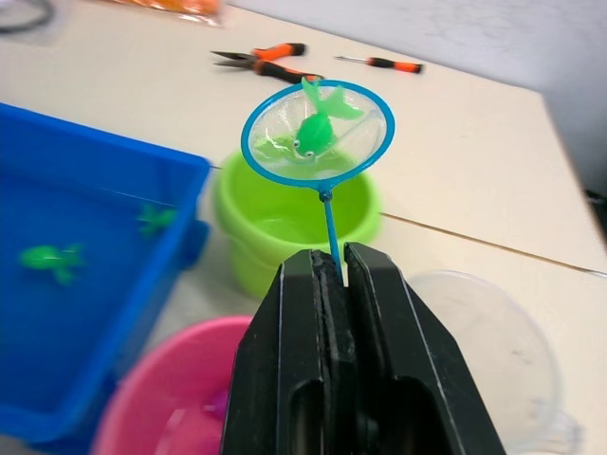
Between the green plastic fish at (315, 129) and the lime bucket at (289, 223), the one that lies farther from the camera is the lime bucket.
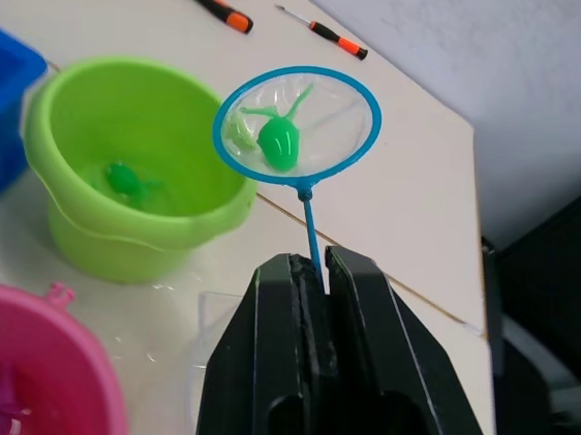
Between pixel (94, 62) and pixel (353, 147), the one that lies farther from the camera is pixel (94, 62).
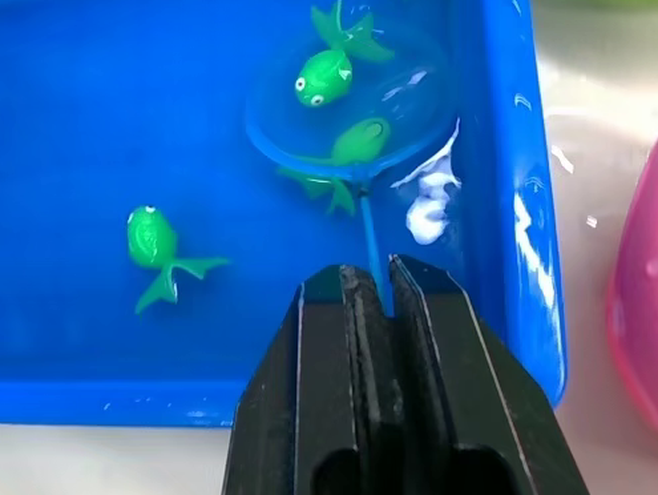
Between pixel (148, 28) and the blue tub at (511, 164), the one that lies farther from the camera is pixel (148, 28).
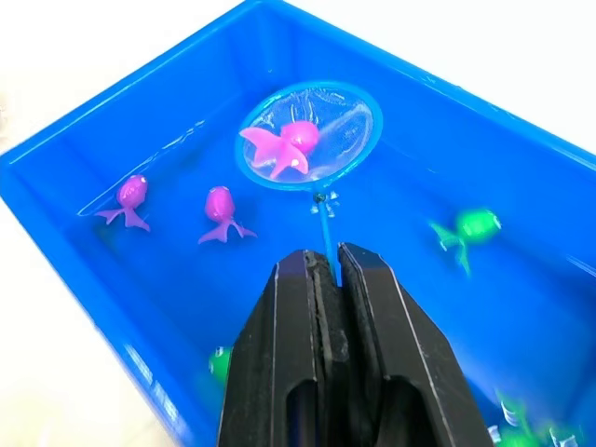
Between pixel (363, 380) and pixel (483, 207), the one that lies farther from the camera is pixel (483, 207).
